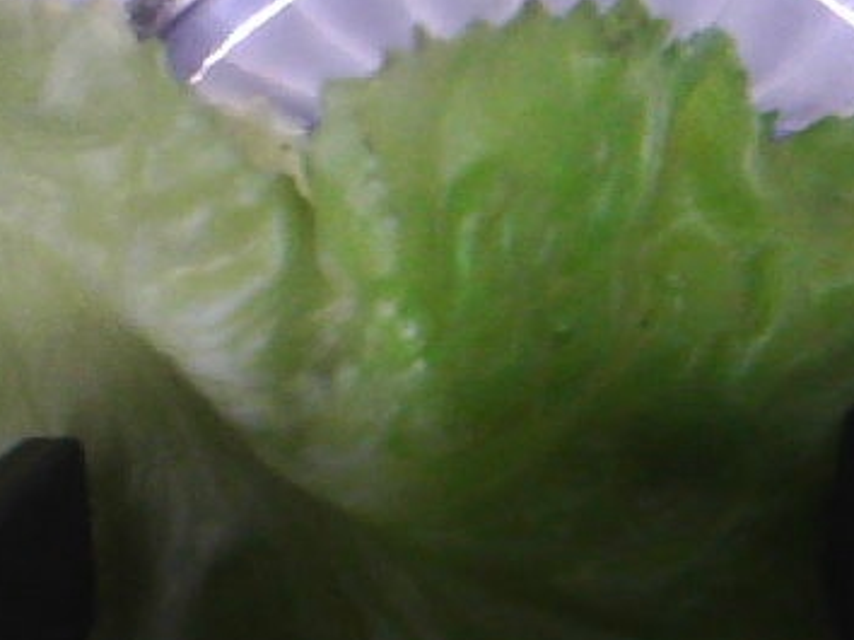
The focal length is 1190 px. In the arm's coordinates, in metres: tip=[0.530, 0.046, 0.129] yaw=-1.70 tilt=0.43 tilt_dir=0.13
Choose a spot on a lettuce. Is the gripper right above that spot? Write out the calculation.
Lettuce: pixel (454, 390)
Where the gripper would land: (458, 501)
Offset right in the image ≈ 0.001 m
Offset up in the image ≈ 0.014 m
Image right, in the arm's axes = (cos(yaw), sin(yaw)) = (cos(-1.70), sin(-1.70)) = (-0.129, -0.992)
Image up, in the arm's axes = (-sin(yaw), cos(yaw)) = (0.992, -0.129)
Move = offset right × image right + offset up × image up = 0.001 × (-0.129, -0.992) + 0.014 × (0.992, -0.129) = (0.014, -0.003) m
New position = tip + move = (0.530, 0.046) + (0.014, -0.003) = (0.544, 0.043) m
Distance to move = √(0.014² + (-0.003)²) = 0.014 m
Lined up (within 0.02 m)? 0.014 < 0.02, so yes
